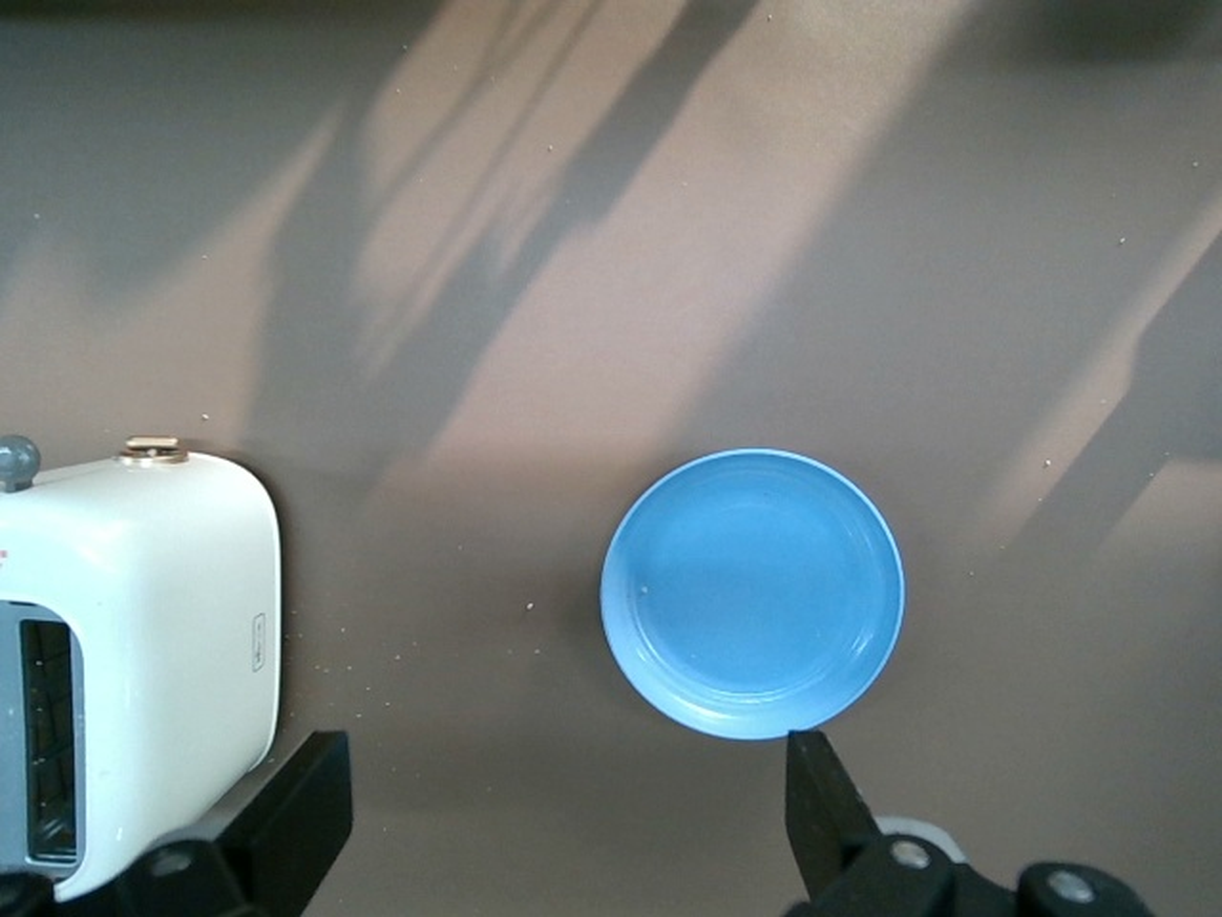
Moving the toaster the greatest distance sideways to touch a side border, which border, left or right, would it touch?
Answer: right
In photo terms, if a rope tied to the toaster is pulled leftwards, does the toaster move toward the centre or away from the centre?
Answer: away from the centre
